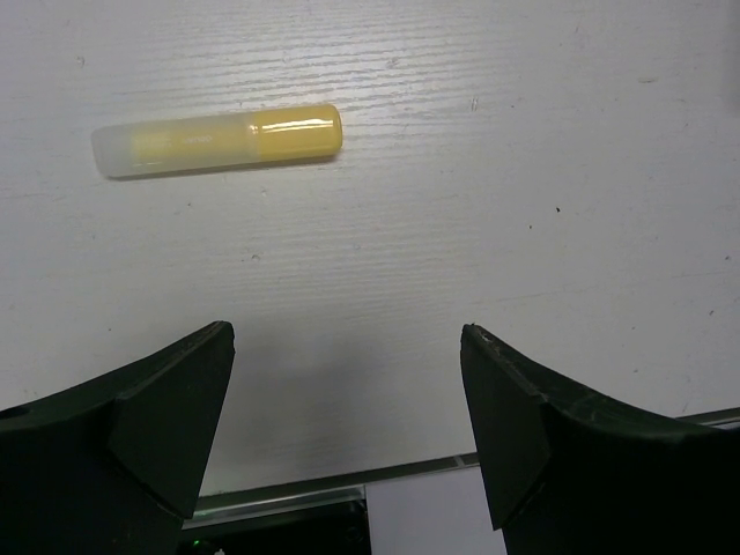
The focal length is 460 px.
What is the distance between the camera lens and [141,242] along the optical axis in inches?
9.11

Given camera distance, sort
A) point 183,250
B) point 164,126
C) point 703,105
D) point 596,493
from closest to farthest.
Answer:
point 596,493
point 164,126
point 183,250
point 703,105

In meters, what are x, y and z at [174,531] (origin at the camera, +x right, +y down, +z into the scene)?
(-0.045, 0.059, 0.107)

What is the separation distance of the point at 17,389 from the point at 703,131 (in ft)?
1.333

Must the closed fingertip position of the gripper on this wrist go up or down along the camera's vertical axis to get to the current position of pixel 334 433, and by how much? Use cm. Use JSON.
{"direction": "down", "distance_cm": 7.0}

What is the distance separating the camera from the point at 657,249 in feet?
0.883

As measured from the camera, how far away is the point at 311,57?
22.8cm

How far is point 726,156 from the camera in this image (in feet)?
0.870

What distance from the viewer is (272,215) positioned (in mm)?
238

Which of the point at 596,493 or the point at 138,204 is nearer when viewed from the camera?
the point at 596,493

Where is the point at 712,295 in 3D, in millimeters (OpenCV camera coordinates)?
(219, 8, 279)

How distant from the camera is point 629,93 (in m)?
0.252

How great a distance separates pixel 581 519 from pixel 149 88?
0.797 feet

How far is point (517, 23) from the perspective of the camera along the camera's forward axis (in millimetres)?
238

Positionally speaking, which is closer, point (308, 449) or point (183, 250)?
point (183, 250)

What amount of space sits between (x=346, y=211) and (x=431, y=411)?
0.415 ft

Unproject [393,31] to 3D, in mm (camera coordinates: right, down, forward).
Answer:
(17, -128, 230)

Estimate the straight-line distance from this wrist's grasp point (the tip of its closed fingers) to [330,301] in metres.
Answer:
0.100

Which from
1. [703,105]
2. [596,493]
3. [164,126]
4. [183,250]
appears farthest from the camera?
[703,105]

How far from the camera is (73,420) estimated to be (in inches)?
2.77

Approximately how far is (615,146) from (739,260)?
0.368ft

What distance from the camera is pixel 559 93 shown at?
0.246 meters

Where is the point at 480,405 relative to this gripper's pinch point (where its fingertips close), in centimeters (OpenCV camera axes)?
(3.8, 1.7, -2.6)

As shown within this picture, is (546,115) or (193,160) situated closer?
(193,160)

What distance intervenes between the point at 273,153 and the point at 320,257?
0.059 meters

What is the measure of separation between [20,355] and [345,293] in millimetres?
172

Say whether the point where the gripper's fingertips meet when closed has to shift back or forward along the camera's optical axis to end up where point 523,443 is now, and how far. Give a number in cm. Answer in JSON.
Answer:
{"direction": "back", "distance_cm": 5.8}
